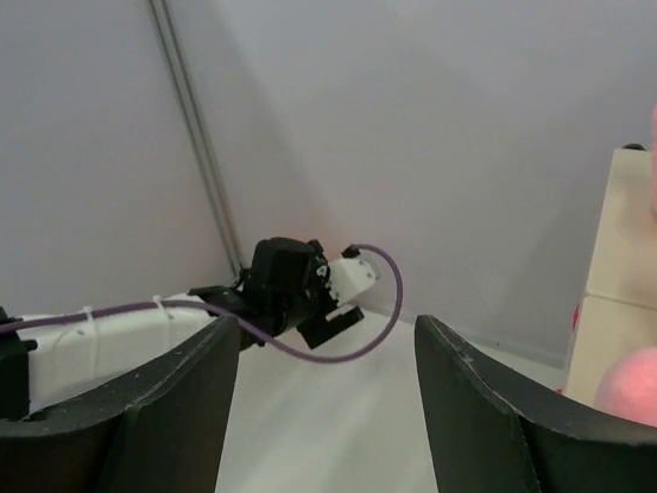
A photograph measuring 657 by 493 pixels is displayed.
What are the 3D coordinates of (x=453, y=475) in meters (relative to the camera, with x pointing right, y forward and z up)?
(0.027, 0.100, -0.050)

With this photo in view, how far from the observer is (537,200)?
0.66 m

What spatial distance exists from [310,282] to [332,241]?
31.6 centimetres

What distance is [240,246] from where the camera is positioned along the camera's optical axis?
110.8 cm

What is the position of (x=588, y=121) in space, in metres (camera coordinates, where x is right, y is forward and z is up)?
(0.324, 0.573, 0.155)

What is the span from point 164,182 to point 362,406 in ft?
1.86

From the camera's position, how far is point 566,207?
64.3 cm

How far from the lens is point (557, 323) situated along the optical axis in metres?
0.75

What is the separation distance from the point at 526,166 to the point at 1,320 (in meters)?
0.63

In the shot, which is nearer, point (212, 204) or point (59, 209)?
point (59, 209)

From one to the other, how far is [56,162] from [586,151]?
2.550ft

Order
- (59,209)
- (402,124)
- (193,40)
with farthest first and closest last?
(193,40) > (59,209) > (402,124)

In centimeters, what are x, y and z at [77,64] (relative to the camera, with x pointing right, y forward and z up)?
(-39.3, 73.9, 28.5)

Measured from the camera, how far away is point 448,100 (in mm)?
654

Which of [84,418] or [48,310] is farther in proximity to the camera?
[48,310]

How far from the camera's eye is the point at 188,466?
97 mm

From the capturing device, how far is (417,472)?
64.1 centimetres

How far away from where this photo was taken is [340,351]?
2.823ft

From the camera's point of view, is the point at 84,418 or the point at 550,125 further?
the point at 550,125

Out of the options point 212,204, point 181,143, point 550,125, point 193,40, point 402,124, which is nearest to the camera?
point 550,125

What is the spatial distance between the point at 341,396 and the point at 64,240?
530 mm

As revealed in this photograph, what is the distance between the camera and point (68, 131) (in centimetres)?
74.9

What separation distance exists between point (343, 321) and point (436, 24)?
42.5 centimetres
